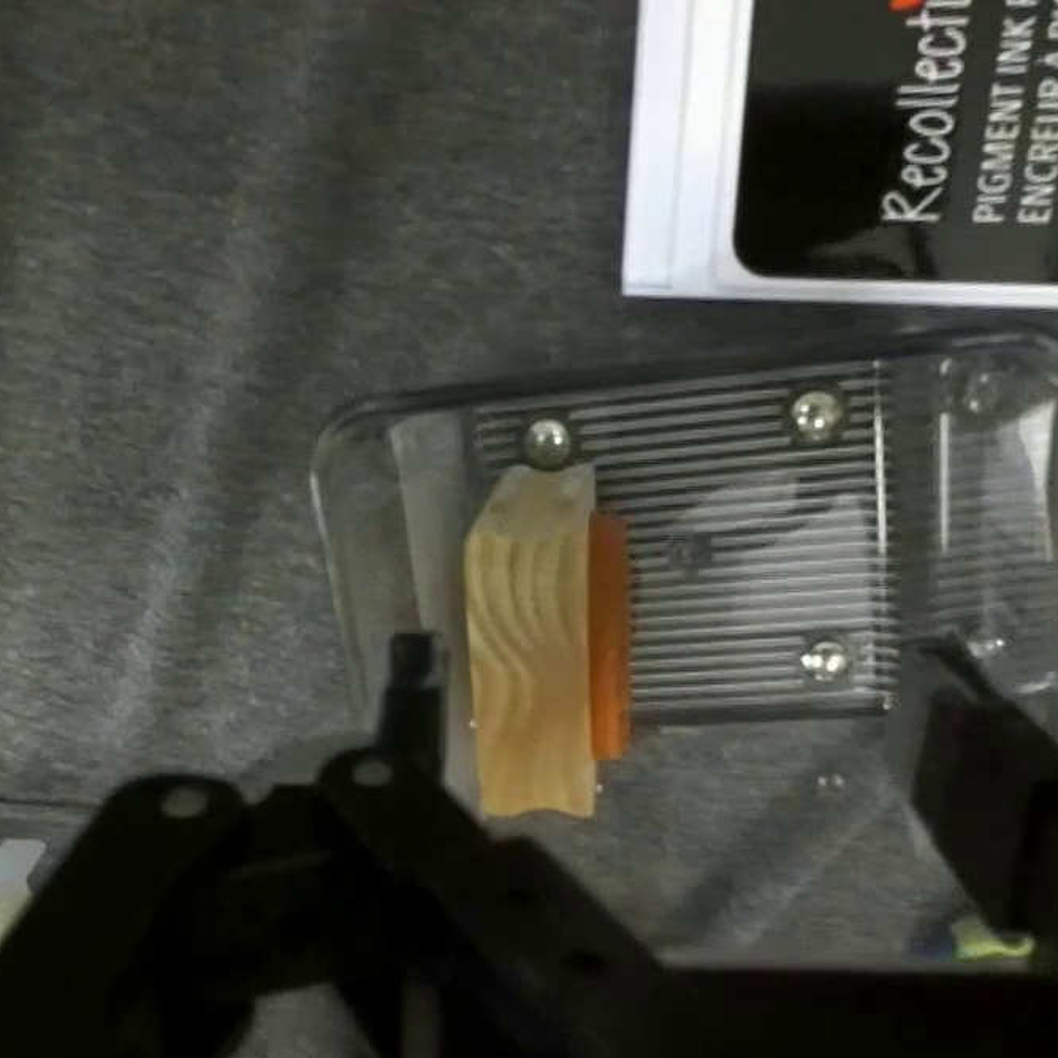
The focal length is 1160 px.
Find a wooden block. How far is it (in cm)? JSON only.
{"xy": [534, 651], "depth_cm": 19.0}
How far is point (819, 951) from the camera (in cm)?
27.0
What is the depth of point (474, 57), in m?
0.214
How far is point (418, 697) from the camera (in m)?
0.140
